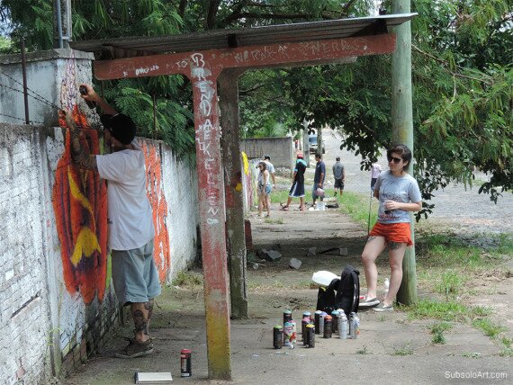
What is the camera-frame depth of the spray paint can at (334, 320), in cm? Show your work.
Opposite edges: (335, 310), (335, 333)
Real size parallel to the image plane ≈ 22.0 cm
Size in pixels = 333 − 310 = 23 px
Focal length ≈ 790 px
Distance from the camera = focal length × real size ÷ size in pixels = 790 × 22.0 ÷ 23 = 755.7 cm
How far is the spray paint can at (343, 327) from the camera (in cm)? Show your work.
Opposite edges: (342, 311), (343, 339)
Real size parallel to the image plane ≈ 25.6 cm
Size in pixels = √((343 − 342)² + (339 − 311)²) = 28 px
Distance from the camera = focal length × real size ÷ size in pixels = 790 × 25.6 ÷ 28 = 722.3 cm
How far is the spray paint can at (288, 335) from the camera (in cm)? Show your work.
Opposite edges: (289, 321), (286, 345)
Real size parallel to the image plane ≈ 22.0 cm
Size in pixels = √((289 − 286)² + (345 − 321)²) = 24 px
Distance from the camera = focal length × real size ÷ size in pixels = 790 × 22.0 ÷ 24 = 724.2 cm
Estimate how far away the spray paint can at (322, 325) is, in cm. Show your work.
Opposite edges: (325, 312), (320, 333)
Real size parallel to the image plane ≈ 20.3 cm
Size in pixels = √((325 − 320)² + (333 − 312)²) = 22 px
Distance from the camera = focal length × real size ÷ size in pixels = 790 × 20.3 ÷ 22 = 729.0 cm
